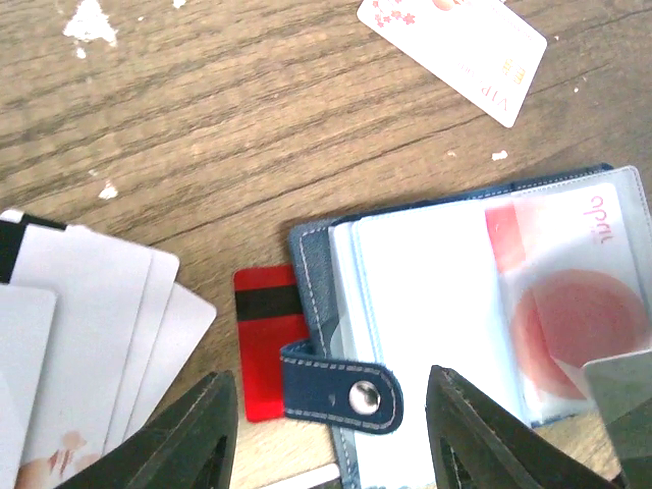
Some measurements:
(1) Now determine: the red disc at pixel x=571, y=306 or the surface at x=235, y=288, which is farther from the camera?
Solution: The red disc at pixel x=571, y=306
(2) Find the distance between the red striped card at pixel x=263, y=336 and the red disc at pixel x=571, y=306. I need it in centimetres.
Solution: 12.4 cm
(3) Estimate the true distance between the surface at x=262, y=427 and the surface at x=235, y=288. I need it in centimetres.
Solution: 4.9 cm
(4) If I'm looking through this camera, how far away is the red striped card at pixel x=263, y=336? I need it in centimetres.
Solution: 14.1 cm
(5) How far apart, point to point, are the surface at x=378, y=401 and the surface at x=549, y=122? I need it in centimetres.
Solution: 15.7 cm
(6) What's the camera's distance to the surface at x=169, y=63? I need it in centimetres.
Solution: 14.1 cm
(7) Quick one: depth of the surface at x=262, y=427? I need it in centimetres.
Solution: 13.9 cm
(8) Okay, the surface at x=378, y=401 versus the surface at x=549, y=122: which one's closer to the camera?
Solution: The surface at x=378, y=401
